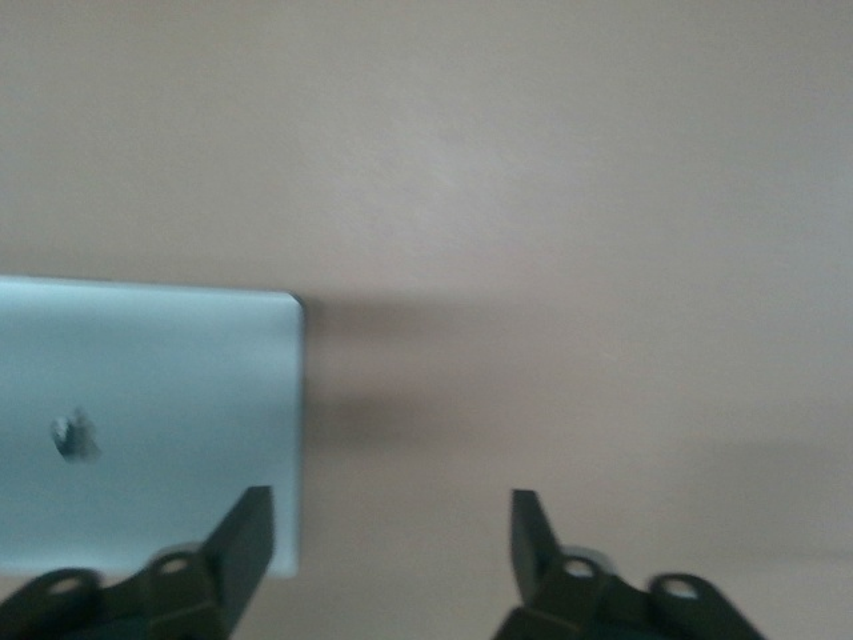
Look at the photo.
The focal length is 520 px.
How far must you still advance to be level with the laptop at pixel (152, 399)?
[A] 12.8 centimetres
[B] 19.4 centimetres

B

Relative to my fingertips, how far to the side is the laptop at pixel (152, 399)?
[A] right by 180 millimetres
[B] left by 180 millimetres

B

